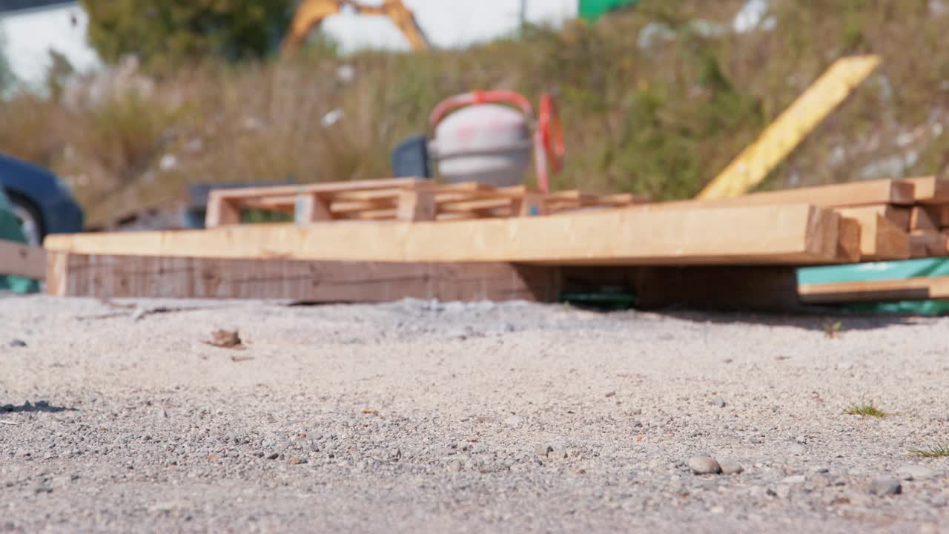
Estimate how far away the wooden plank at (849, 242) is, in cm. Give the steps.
Endpoints: (849, 217), (848, 262)
Real span ≈ 19.0 cm
Span in the image = sqrt((849 - 848)^2 + (262 - 217)^2) = 45 px
Focal length ≈ 1840 px
Depth = focal length * real span / span in the image = 1840 * 19.0 / 45 = 776.9 cm
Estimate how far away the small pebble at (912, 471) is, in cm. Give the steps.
Endpoints: (895, 472), (935, 473)
Real span ≈ 8.1 cm
Span in the image = sqrt((935 - 895)^2 + (473 - 472)^2) = 40 px
Depth = focal length * real span / span in the image = 1840 * 8.1 / 40 = 372.6 cm
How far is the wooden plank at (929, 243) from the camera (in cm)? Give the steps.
Endpoints: (909, 242), (948, 242)
Real span ≈ 18.2 cm
Span in the image = 948 - 909 = 39 px
Depth = focal length * real span / span in the image = 1840 * 18.2 / 39 = 858.7 cm
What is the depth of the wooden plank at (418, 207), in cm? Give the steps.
Endpoints: (396, 205), (435, 205)
Real span ≈ 21.9 cm
Span in the image = 435 - 396 = 39 px
Depth = focal length * real span / span in the image = 1840 * 21.9 / 39 = 1033.2 cm
